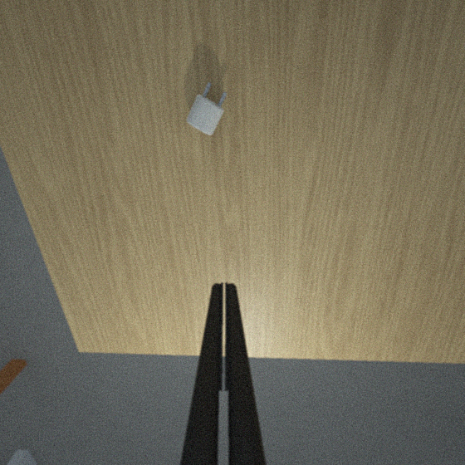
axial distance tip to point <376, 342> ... 0.16 m
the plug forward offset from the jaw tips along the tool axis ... 0.23 m
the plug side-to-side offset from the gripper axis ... Left: 0.02 m
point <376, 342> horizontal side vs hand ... Right
